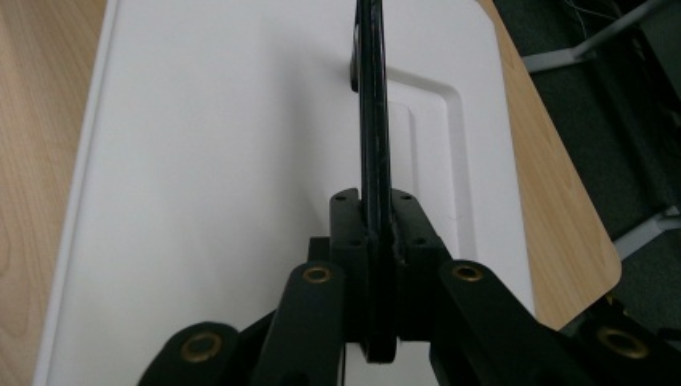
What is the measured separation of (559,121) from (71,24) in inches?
61.60

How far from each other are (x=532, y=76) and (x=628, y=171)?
59.0 centimetres

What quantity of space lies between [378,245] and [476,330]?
34 mm

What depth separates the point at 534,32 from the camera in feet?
4.692

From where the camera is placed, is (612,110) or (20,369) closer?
(20,369)

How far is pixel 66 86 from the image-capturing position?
0.755 feet

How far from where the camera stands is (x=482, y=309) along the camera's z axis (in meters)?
0.062

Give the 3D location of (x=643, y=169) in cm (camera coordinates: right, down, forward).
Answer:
(131.3, -10.5, 149.2)

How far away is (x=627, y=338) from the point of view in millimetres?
57

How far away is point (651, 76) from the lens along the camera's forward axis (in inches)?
63.44

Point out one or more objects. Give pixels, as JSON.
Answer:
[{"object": "black handle", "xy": [371, 121]}]

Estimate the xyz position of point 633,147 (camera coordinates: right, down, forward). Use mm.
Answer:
(1280, -204, 1502)

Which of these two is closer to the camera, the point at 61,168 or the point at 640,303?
the point at 61,168

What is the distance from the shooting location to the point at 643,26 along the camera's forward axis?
1.262 metres

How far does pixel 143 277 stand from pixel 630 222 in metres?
1.763

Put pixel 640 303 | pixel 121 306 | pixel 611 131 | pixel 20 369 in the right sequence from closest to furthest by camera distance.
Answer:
pixel 121 306 → pixel 20 369 → pixel 640 303 → pixel 611 131

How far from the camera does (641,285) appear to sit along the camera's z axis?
4.444 ft

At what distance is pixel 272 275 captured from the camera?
0.649ft
